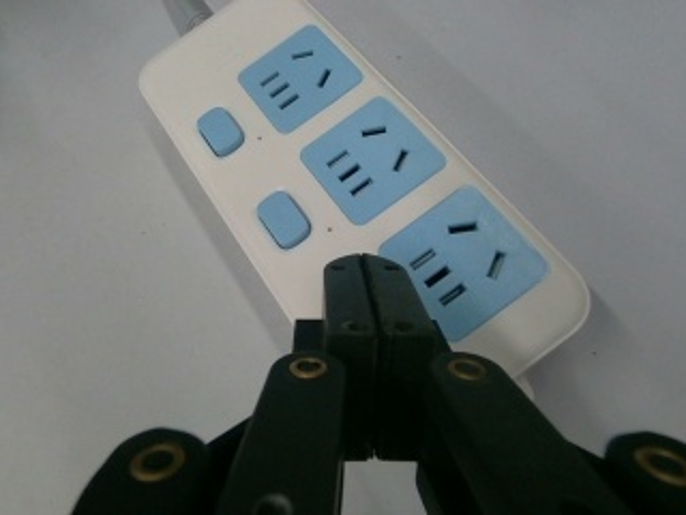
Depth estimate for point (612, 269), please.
It's about 6.0 inches away.
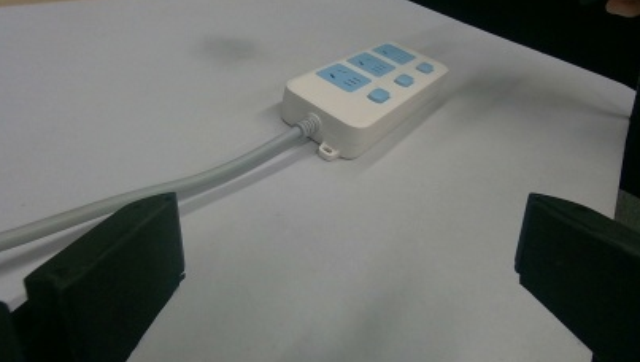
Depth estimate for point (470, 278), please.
It's about 7.5 inches away.
